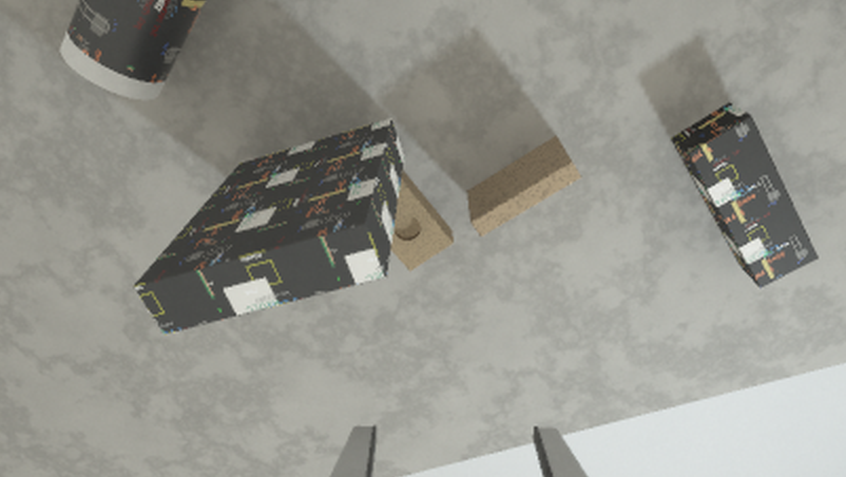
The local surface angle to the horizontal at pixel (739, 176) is 0 deg.
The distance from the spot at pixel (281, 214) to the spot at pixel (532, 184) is 7.4 in.
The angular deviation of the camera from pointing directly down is 26 deg.
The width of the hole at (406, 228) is 0.9 in.
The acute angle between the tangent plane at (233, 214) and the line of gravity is 0 deg.
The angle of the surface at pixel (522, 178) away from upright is 1 deg.
